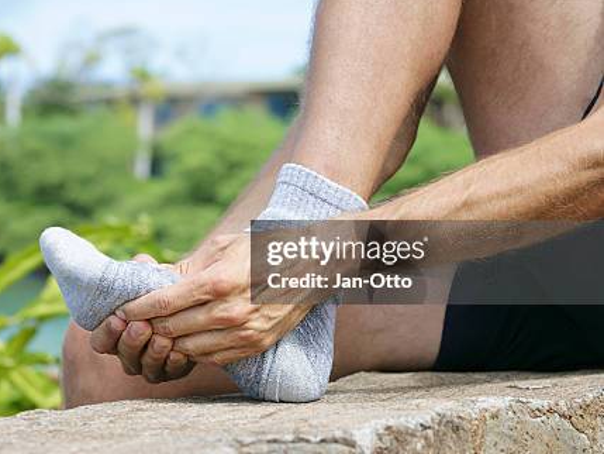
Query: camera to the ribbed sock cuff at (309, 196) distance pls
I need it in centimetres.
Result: It's about 141.0 centimetres away.
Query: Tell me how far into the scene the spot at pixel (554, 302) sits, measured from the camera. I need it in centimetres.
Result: Its depth is about 155.1 centimetres.
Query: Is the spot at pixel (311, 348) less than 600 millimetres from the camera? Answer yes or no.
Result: no
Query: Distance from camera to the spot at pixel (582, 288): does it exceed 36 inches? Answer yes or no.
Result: yes
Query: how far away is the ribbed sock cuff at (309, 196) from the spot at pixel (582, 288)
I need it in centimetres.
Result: My estimate is 29.4 centimetres.
